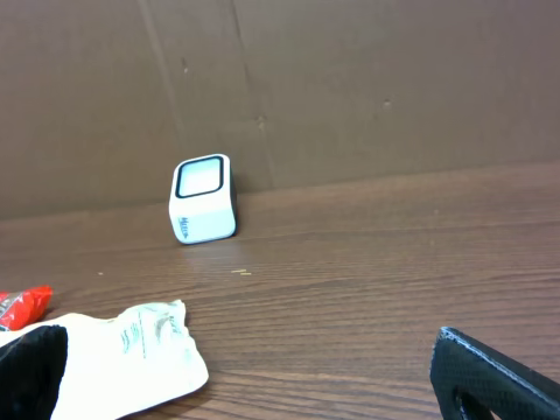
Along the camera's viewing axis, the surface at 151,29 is 57.4 cm out.
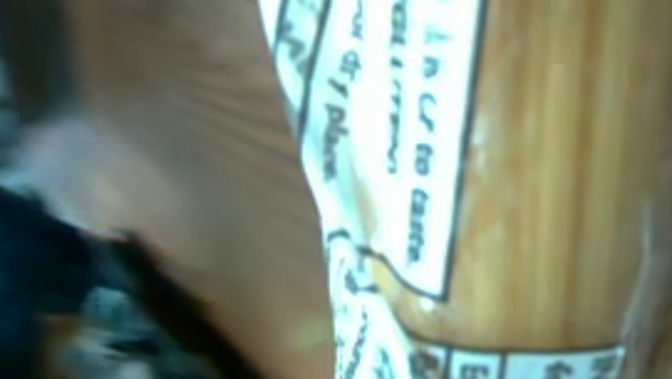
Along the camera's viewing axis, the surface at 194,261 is 48.9 cm out.
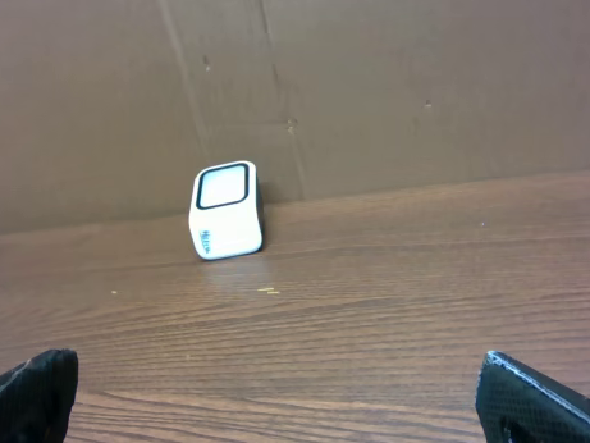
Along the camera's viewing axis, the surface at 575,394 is 7.3 cm out.
